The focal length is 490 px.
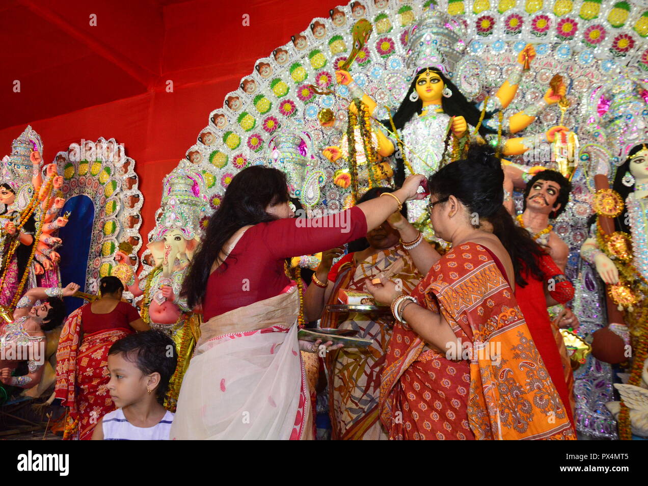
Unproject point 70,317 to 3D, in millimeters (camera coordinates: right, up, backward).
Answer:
(-1814, -534, -3506)

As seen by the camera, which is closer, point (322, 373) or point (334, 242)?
point (334, 242)

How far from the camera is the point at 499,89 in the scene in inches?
138

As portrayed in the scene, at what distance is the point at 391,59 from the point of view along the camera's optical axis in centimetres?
397

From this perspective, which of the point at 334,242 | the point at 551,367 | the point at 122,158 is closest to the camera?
the point at 334,242

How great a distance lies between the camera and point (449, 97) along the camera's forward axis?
3.63 metres

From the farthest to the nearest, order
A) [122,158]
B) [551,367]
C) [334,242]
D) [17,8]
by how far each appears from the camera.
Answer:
1. [122,158]
2. [17,8]
3. [551,367]
4. [334,242]

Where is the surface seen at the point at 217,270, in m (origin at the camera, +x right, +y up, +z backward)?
(-0.37, -0.10, -1.71)

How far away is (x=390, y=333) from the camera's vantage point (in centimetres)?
255

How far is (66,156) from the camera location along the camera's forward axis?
18.7ft

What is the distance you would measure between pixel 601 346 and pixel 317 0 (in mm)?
3718

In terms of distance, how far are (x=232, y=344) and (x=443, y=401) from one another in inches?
29.0

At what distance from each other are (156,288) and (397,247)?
2178 mm

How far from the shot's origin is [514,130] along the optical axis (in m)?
3.52

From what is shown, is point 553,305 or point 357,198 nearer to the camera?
point 553,305

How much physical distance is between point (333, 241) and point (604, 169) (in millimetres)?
2583

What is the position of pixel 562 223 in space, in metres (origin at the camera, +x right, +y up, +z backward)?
(1.67, 0.14, -3.44)

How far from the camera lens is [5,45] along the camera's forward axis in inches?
196

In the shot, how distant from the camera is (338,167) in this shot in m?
4.00

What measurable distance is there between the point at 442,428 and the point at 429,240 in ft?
6.09

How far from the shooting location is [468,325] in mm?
1533

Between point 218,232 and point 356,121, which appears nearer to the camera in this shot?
point 218,232

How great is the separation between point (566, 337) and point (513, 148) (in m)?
1.32
